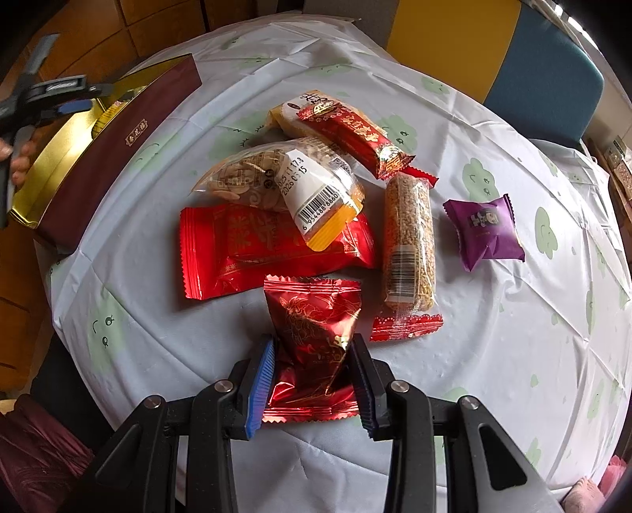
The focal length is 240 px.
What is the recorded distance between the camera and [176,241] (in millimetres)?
145

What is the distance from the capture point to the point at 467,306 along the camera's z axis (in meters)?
0.137

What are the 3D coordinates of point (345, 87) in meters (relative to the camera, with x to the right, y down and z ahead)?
(0.039, -0.206, 0.206)

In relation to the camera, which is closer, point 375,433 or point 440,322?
point 375,433

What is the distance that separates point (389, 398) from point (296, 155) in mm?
117

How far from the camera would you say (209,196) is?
15.6cm

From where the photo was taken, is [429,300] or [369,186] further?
[369,186]

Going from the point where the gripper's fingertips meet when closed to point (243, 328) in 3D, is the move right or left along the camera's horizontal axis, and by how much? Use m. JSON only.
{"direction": "left", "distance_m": 0.038}

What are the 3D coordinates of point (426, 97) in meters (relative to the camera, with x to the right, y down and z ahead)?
(0.142, -0.218, 0.211)

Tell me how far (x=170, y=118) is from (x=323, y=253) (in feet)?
0.800

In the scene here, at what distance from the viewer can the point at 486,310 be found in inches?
5.35

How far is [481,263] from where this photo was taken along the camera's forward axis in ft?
0.484

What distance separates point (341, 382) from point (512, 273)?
0.541 feet

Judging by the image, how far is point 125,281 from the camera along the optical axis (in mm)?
134

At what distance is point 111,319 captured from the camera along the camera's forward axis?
0.124 metres

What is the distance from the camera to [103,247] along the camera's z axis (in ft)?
0.479

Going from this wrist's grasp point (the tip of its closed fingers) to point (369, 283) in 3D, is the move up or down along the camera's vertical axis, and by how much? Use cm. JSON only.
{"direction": "up", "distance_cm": 3.1}

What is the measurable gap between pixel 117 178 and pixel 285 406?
25.2 cm

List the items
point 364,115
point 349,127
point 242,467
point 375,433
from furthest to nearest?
1. point 364,115
2. point 349,127
3. point 242,467
4. point 375,433

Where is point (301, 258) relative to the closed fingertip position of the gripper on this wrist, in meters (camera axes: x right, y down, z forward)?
(-0.006, -0.045, 0.002)

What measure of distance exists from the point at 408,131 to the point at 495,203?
0.358ft

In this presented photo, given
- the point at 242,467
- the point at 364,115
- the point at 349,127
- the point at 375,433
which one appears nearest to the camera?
the point at 375,433

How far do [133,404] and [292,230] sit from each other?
150mm

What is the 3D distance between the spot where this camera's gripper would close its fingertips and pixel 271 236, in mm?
62

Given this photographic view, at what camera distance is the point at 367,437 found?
0.109 meters

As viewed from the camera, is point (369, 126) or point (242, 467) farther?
point (369, 126)

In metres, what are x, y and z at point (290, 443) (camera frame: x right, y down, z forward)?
(-0.011, 0.091, 0.107)
